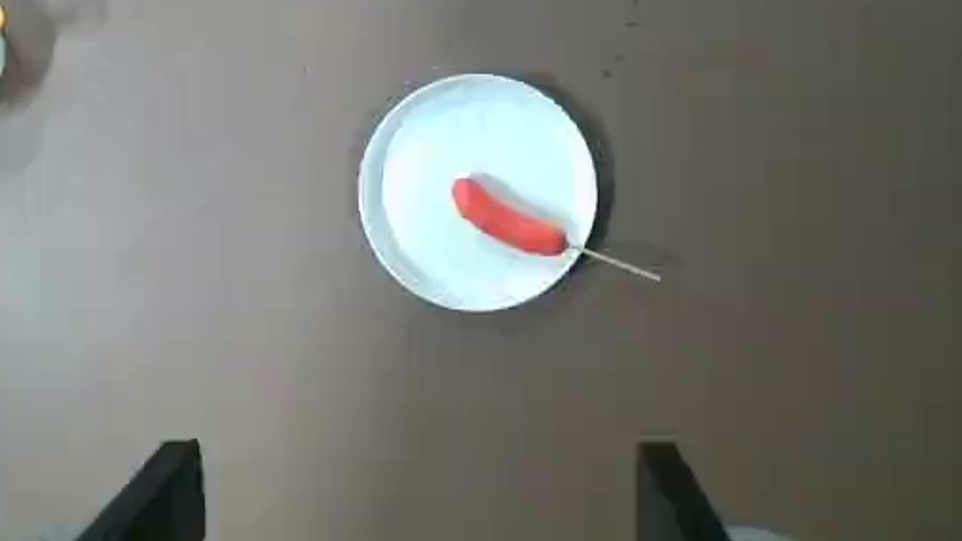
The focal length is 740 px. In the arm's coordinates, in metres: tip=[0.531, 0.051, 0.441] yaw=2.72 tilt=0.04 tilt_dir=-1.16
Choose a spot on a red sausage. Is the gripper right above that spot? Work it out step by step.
Red sausage: pixel (536, 236)
Going straight down, the gripper lands at: (473, 216)
Offset right in the picture ≈ 0.047 m
Offset up in the picture ≈ -0.015 m
Picture right, in the arm's axes = (cos(yaw), sin(yaw)) = (cos(2.72), sin(2.72)) = (-0.912, 0.409)
Picture up, in the arm's axes = (-sin(yaw), cos(yaw)) = (-0.409, -0.912)
Move = offset right × picture right + offset up × picture up = 0.047 × (-0.912, 0.409) + (-0.015) × (-0.409, -0.912) = (-0.037, 0.033) m
Goal = tip + move = (0.531, 0.051) + (-0.037, 0.033) = (0.494, 0.084) m
Distance to move = √((-0.037)² + 0.033²) = 0.050 m
Lined up (within 0.02 m)? 0.050 ≥ 0.02, so no
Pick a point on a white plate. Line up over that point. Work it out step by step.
White plate: pixel (490, 126)
Going straight down, the gripper lands at: (473, 216)
Offset right in the picture ≈ 0.013 m
Offset up in the picture ≈ 0.068 m
Picture right, in the arm's axes = (cos(yaw), sin(yaw)) = (cos(2.72), sin(2.72)) = (-0.912, 0.409)
Picture up, in the arm's axes = (-sin(yaw), cos(yaw)) = (-0.409, -0.912)
Move = offset right × picture right + offset up × picture up = 0.013 × (-0.912, 0.409) + 0.068 × (-0.409, -0.912) = (-0.040, -0.057) m
Goal = tip + move = (0.531, 0.051) + (-0.040, -0.057) = (0.491, -0.006) m
Distance to move = √((-0.040)² + (-0.057)²) = 0.070 m
Lined up before the move (within 0.02 m)? 0.070 ≥ 0.02, so no
